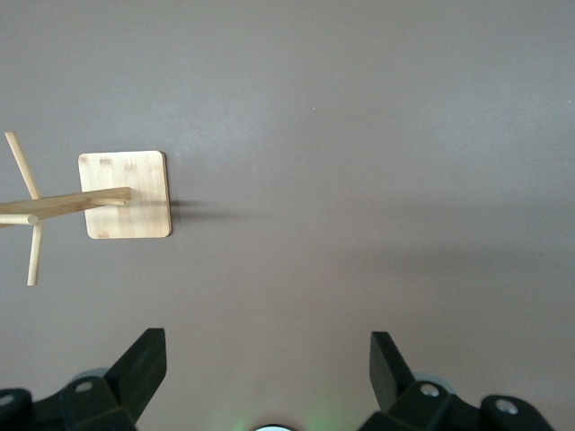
Estimate the camera's range to pixel column 249, row 294.
(1) 58 in
(2) 12 in
(3) 126 in
(4) 27 in

4

Pixel column 249, row 294 and pixel column 524, row 84: distance?
(1) 13 in
(2) 3 in
(3) 24 in
(4) 6 in

3

please estimate depth for pixel column 524, row 84
(1) 23 in
(2) 12 in

1

